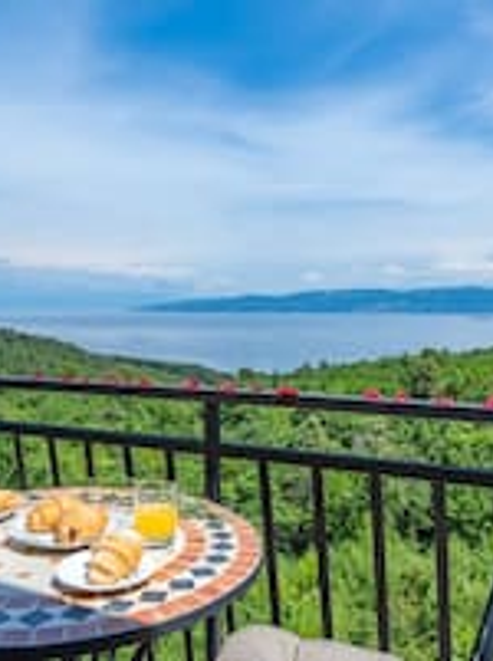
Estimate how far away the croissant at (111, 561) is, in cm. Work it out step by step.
Edges: (87, 561), (141, 561)
True size ≈ 9.7 cm
Apparent size = 141 − 87 = 54 px
Focal length ≈ 790 px
Depth = focal length × true size ÷ apparent size = 790 × 9.7 ÷ 54 = 141.9 cm
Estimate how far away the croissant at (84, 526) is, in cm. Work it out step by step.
Edges: (55, 524), (108, 524)
True size ≈ 10.8 cm
Apparent size = 108 − 55 = 53 px
Depth = focal length × true size ÷ apparent size = 790 × 10.8 ÷ 53 = 161.0 cm
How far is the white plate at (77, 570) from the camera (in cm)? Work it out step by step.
Edges: (53, 568), (164, 566)
True size ≈ 20.3 cm
Apparent size = √((164 − 53)² + (568 − 566)²) = 111 px
Depth = focal length × true size ÷ apparent size = 790 × 20.3 ÷ 111 = 144.5 cm
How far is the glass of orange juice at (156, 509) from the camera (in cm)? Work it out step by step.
Edges: (156, 481), (156, 546)
True size ≈ 13.5 cm
Apparent size = 546 − 481 = 65 px
Depth = focal length × true size ÷ apparent size = 790 × 13.5 ÷ 65 = 164.1 cm
